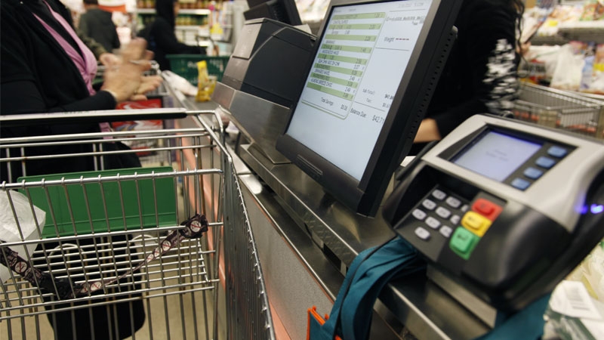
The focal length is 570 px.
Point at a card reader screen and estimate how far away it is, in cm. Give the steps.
Pixel: (497, 155)
Opposite edges: (453, 162), (540, 146)
Size in the image = √((540 − 453)² + (162 − 146)²) = 88 px
Physical size ≈ 8.7 cm
Depth = focal length × physical size ÷ size in the image = 570 × 8.7 ÷ 88 = 56.4 cm
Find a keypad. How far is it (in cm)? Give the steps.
Pixel: (454, 220)
Opposite edges: (409, 220), (496, 218)
Size in the image = √((496 − 409)² + (220 − 218)²) = 87 px
Physical size ≈ 8.3 cm
Depth = focal length × physical size ÷ size in the image = 570 × 8.3 ÷ 87 = 54.4 cm
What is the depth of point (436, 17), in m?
0.649
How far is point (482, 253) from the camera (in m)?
0.508
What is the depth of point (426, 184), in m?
0.593
